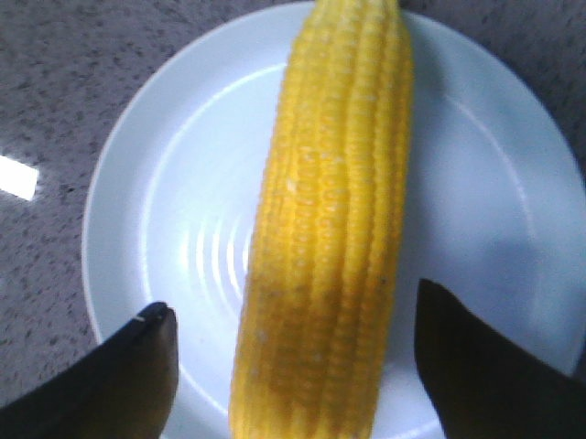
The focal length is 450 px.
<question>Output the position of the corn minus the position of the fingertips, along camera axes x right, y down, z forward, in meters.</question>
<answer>(0.007, -0.020, 0.015)</answer>
